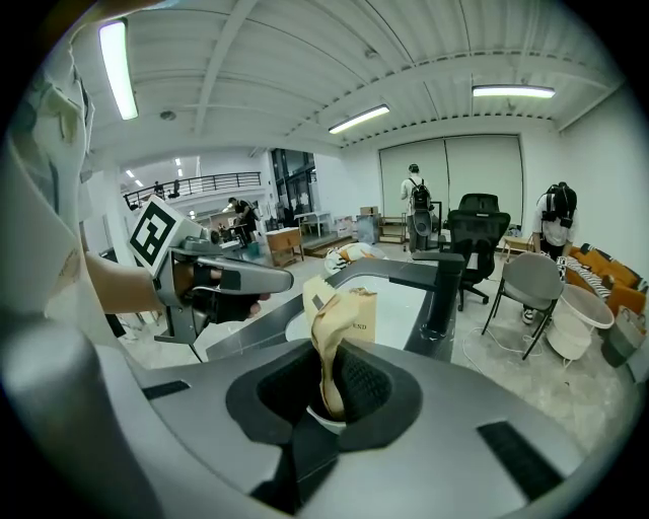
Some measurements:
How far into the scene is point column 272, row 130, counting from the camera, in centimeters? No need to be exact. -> 262cm
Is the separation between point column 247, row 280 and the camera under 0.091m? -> no
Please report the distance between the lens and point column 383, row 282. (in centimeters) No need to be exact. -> 62cm
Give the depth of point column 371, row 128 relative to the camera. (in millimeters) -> 3017mm
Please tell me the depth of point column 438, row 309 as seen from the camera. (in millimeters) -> 281mm
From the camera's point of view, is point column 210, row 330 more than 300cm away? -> no
